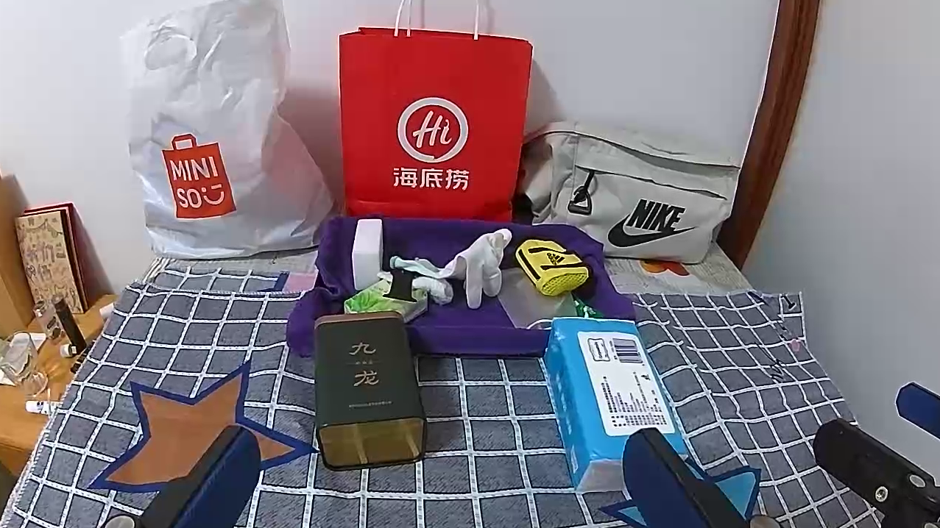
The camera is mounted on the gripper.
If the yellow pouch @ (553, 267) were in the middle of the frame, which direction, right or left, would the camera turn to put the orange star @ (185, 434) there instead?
left
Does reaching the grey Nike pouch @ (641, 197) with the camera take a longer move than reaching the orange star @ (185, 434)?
yes
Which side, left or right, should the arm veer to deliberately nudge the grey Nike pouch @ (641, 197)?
right
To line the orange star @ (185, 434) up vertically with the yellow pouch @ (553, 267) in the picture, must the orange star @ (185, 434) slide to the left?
no
